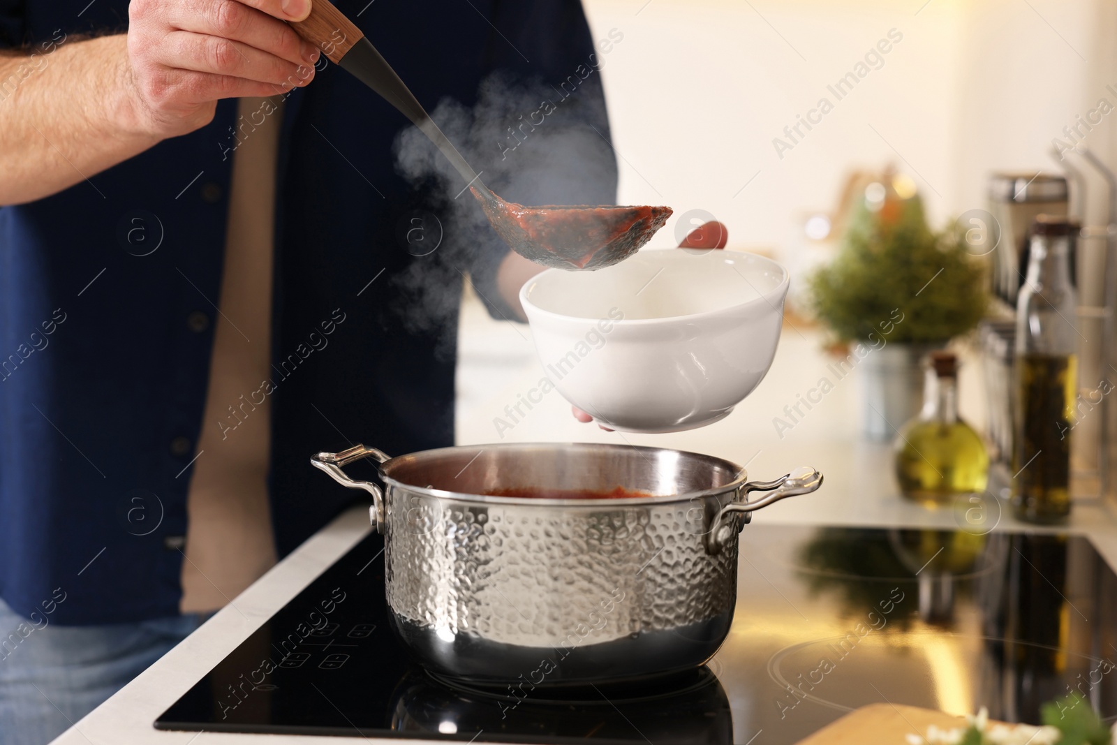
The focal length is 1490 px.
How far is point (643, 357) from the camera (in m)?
0.943
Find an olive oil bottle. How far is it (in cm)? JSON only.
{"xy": [1046, 375], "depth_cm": 123.5}
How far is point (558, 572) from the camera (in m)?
0.881
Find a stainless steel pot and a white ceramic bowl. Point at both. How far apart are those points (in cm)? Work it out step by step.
Stainless steel pot: pixel (561, 556), depth ≈ 88.0 cm
White ceramic bowl: pixel (658, 335), depth ≈ 93.4 cm
Gap in the image plane ≈ 14.5 cm
Depth gap = 93.4 - 88.0 = 5.4 cm
Straight-line distance = sqrt(gap in the image plane^2 + depth gap^2) = sqrt(14.5^2 + 5.4^2) = 15.5 cm
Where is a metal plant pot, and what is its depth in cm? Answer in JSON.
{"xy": [891, 387], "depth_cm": 158.4}
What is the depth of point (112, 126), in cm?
103.8
